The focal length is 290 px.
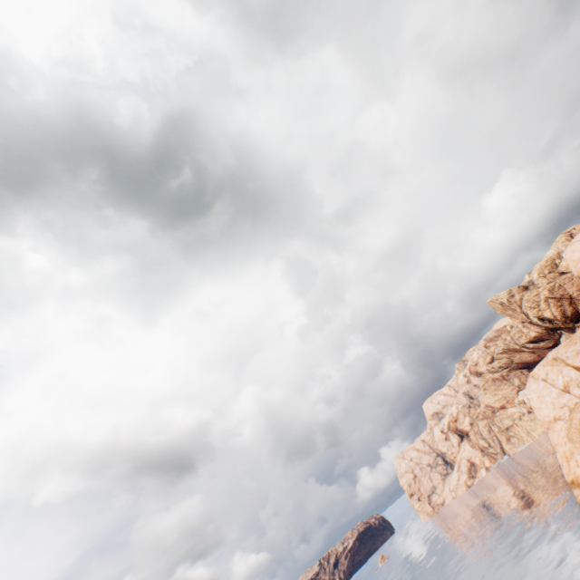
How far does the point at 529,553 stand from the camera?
50.8 m

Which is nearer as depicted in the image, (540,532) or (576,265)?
(576,265)

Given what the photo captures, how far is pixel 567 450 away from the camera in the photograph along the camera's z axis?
3812cm

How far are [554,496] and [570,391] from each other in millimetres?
43503

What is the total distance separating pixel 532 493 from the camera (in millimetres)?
71812

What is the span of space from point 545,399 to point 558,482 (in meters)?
45.0

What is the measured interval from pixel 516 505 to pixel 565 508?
2385cm

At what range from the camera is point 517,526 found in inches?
2475

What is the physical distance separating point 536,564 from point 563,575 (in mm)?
8435

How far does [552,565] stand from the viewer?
4381cm

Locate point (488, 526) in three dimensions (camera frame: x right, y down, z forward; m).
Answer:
(51.06, 60.83, 74.44)

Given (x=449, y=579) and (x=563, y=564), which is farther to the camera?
(x=449, y=579)

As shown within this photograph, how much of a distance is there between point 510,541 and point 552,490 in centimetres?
1594

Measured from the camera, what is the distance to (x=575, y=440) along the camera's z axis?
37.0 metres

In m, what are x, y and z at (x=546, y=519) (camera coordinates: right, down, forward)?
(49.70, 44.44, 56.09)

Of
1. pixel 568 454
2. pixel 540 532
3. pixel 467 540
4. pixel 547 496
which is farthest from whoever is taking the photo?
pixel 467 540

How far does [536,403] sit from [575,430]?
19.9 ft

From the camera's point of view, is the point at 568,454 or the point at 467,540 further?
the point at 467,540

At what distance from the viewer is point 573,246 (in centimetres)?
4366

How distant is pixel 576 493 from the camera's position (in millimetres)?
36750

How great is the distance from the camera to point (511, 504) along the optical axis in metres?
76.1

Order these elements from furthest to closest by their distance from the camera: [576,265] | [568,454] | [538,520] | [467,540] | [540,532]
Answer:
[467,540], [538,520], [540,532], [576,265], [568,454]

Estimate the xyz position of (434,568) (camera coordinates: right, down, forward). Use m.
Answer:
(38.91, 75.01, 78.06)
